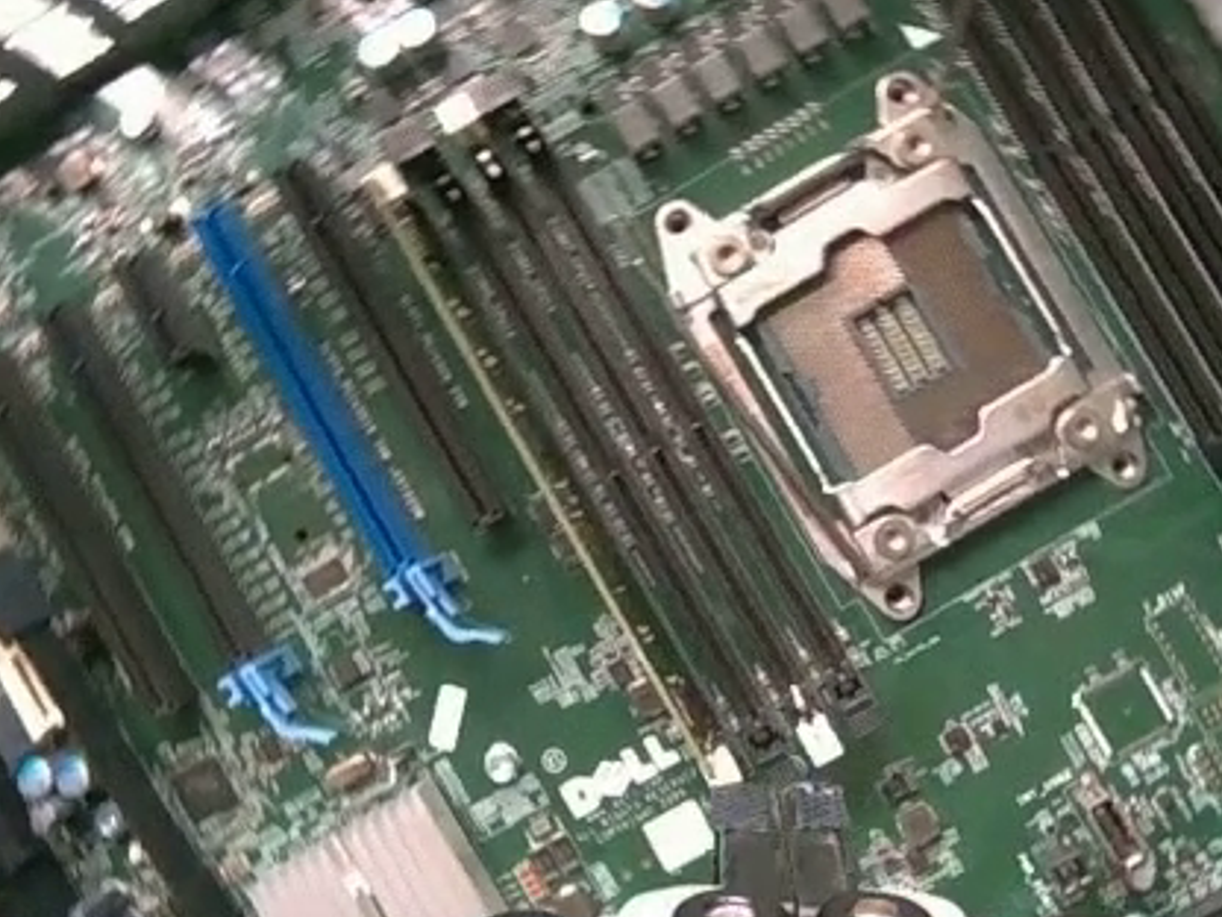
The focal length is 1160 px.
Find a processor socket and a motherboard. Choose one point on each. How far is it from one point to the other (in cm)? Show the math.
Processor socket: at (897, 336), depth: about 25.0 cm
Motherboard: at (727, 307), depth: about 24.8 cm
Offset across the image: about 3.7 cm
Depth offset = 25.0 - 24.8 = 0.2 cm
Distance = sqrt(offset across the image^2 + depth offset^2) = sqrt(3.7^2 + 0.2^2) = 3.7 cm
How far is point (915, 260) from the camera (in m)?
0.249
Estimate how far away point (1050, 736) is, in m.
0.248
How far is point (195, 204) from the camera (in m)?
0.260
